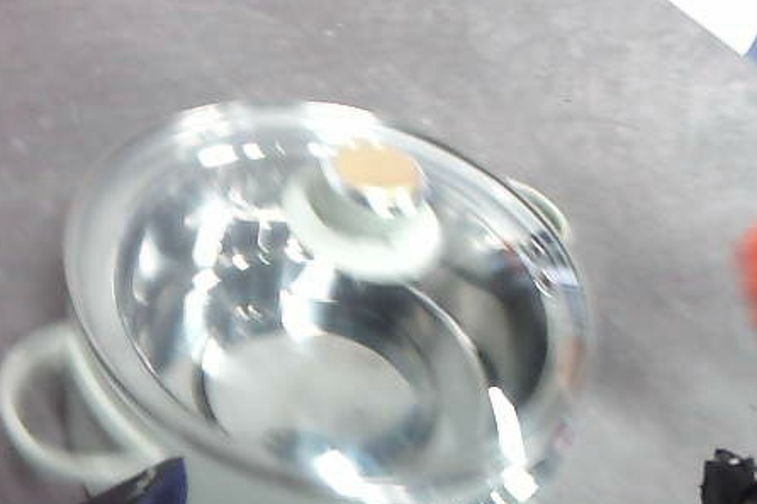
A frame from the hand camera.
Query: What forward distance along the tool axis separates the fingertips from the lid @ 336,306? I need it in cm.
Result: 34.7 cm
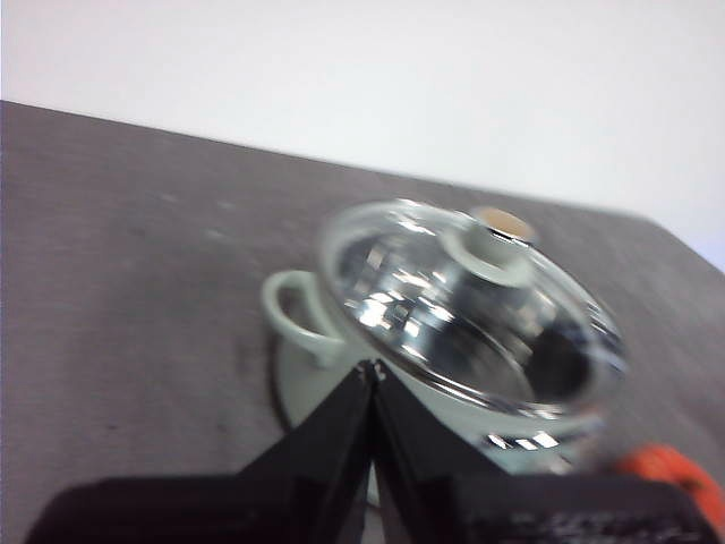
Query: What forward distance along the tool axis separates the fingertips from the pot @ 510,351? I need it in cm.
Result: 30.5 cm
